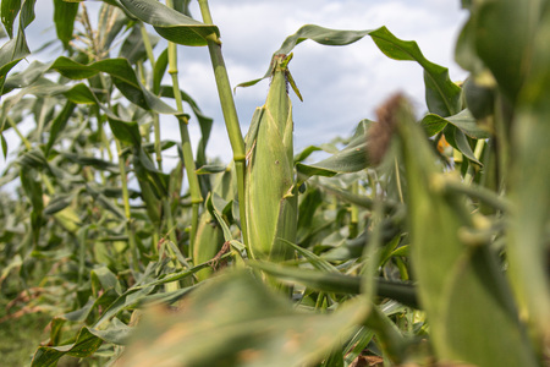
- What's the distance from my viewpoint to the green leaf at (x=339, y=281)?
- Around 77.6 centimetres
